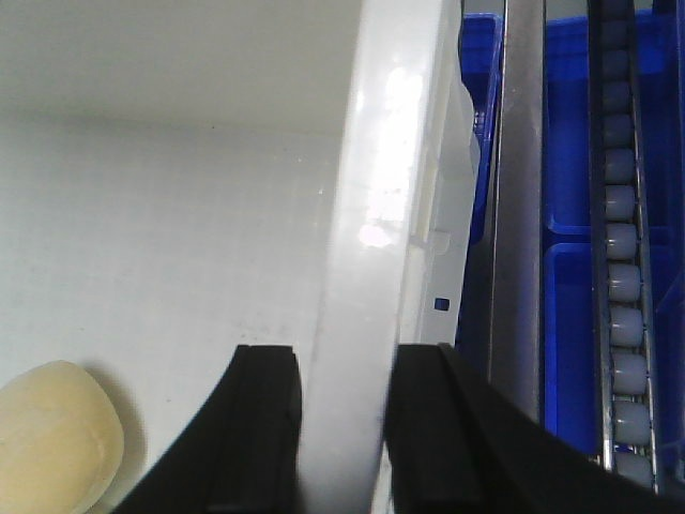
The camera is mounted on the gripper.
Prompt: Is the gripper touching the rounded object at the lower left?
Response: No, there is a clear gap between the black gripper parts and that object.

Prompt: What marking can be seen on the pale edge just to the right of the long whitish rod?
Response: There is a small dark square on it.

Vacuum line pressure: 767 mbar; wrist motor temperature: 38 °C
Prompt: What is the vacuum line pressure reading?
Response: 767 mbar

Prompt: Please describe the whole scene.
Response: The camera looks down into a pale, mostly empty container with a rounded cream-yellow object at the lower left. A long whitish rod runs through the middle, with black gripper parts at the bottom. On the right are blue bins or panels and a row of grey rollers.

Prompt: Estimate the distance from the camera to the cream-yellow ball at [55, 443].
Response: approximately 10.7 inches

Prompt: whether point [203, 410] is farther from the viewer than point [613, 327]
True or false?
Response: false

